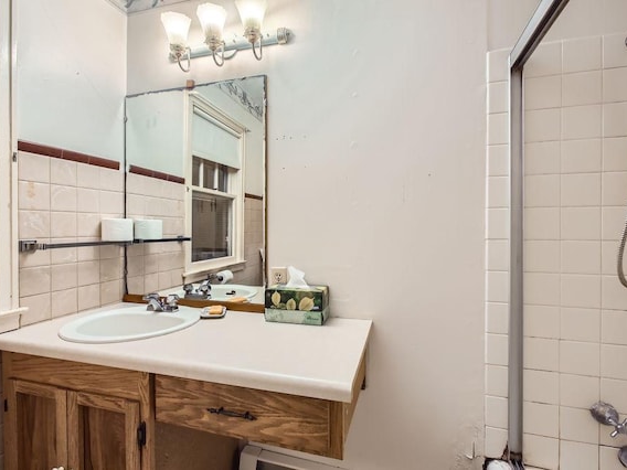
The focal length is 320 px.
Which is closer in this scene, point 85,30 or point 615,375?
point 615,375

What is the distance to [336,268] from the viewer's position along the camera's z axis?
1.32 metres

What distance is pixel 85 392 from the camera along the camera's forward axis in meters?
0.96

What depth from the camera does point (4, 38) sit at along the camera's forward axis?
105cm

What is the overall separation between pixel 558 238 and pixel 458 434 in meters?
0.79

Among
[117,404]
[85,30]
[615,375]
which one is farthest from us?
[85,30]

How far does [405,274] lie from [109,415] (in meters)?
1.10

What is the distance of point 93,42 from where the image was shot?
1.39 m

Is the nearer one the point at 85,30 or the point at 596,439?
the point at 596,439

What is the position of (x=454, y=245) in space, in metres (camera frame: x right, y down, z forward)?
(0.52, 0.04, 1.21)

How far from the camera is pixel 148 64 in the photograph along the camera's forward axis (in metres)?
1.53

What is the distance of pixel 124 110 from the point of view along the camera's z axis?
1.56m

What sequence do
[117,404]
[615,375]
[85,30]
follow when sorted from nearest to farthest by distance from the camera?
1. [117,404]
2. [615,375]
3. [85,30]

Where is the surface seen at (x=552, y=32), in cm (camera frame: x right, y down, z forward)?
(82, -69, 112)

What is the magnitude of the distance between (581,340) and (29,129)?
6.83ft

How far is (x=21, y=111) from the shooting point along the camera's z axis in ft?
3.66

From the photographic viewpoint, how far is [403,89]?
125cm

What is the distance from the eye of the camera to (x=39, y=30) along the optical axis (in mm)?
1182

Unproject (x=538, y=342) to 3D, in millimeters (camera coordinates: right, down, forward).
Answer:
(788, 378, 1150)

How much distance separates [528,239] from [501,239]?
0.08 meters

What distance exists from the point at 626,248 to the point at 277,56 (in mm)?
1449

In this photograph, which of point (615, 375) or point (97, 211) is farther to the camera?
point (97, 211)

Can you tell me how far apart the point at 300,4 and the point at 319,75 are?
31 cm
